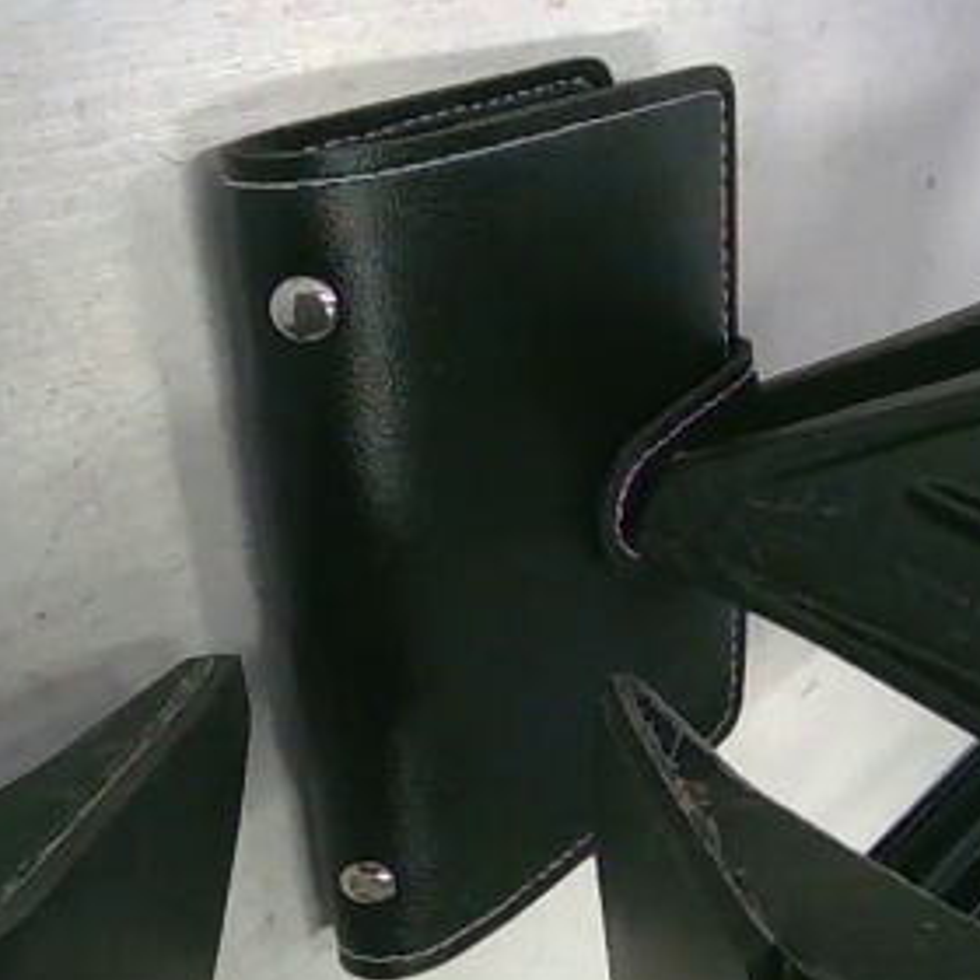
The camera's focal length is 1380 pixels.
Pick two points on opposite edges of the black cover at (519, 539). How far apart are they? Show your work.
Actual span ≈ 10.6 cm
Edge pixels: (471, 86), (555, 879)
Span in pixels = sqrt((555 - 471)^2 + (879 - 86)^2) = 797 px
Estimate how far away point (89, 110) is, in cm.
13.4
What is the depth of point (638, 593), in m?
0.193
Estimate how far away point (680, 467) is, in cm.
17.7
